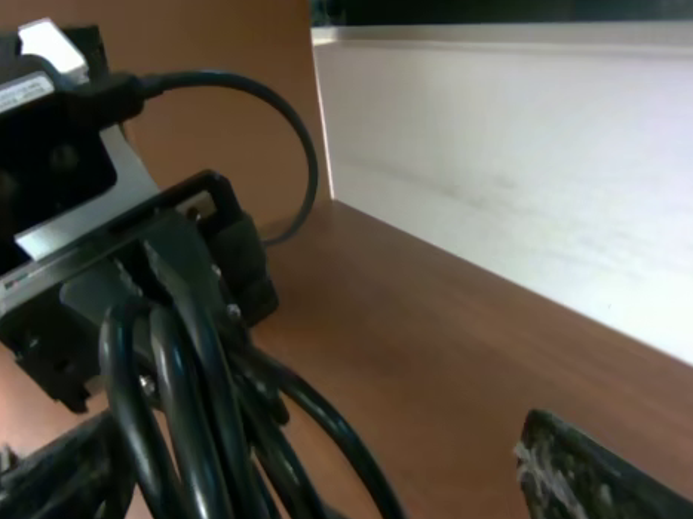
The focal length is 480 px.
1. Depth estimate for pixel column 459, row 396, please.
I'd estimate 61.4 cm.
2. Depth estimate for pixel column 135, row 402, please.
I'd estimate 8.0 cm.
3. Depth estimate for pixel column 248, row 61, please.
I'd estimate 93.3 cm.
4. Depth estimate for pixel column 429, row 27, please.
I'd estimate 80.3 cm.
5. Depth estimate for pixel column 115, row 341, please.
I'd estimate 8.6 cm.
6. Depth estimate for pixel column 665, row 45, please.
I'd estimate 51.9 cm.
